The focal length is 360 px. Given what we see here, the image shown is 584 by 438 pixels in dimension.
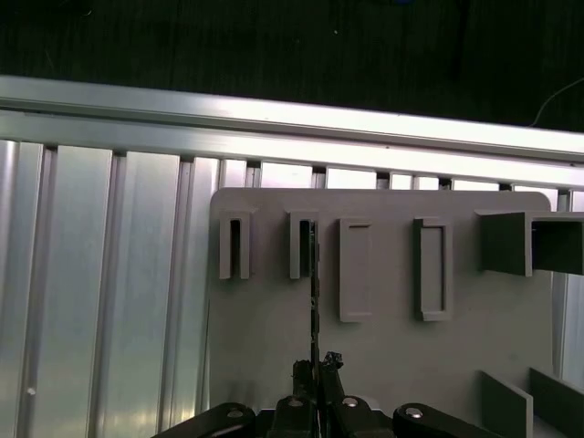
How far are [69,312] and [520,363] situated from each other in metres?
0.270

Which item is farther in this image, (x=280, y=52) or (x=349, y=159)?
(x=280, y=52)

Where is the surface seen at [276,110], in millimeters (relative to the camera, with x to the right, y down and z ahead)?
(-8, -67, 215)

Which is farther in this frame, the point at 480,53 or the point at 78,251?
the point at 480,53

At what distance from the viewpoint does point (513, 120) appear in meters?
1.089

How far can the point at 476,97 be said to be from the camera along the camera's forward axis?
3.539 ft

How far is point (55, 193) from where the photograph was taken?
0.208 metres

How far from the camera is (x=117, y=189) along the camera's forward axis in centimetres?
21.2

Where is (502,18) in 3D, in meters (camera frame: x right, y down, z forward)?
(0.650, -0.631, 1.098)

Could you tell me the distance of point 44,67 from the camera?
98.7 cm

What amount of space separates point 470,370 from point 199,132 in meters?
0.216

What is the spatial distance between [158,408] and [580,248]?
0.248m

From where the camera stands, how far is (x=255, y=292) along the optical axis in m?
0.209

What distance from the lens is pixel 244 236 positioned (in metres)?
0.191

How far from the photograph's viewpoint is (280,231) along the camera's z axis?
0.209m

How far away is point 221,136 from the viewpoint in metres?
0.215

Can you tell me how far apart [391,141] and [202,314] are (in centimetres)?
15.5

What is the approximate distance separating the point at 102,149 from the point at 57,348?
119mm

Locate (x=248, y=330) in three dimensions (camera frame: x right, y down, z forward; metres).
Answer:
(-0.024, 0.062, 0.208)

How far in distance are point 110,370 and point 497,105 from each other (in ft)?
4.021

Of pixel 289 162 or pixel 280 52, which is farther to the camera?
pixel 280 52
